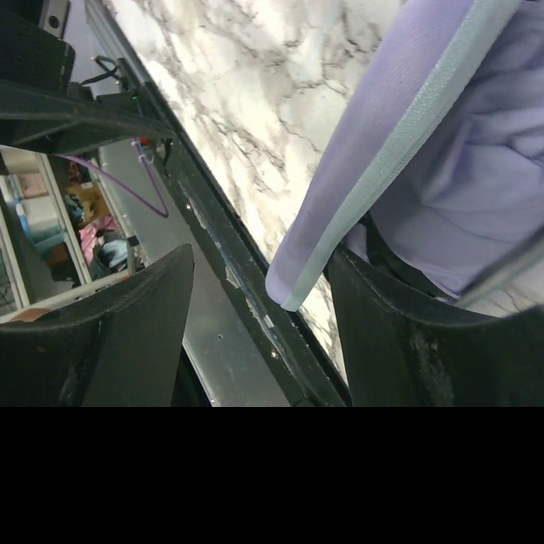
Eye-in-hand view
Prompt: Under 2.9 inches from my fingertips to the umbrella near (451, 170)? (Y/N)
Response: N.

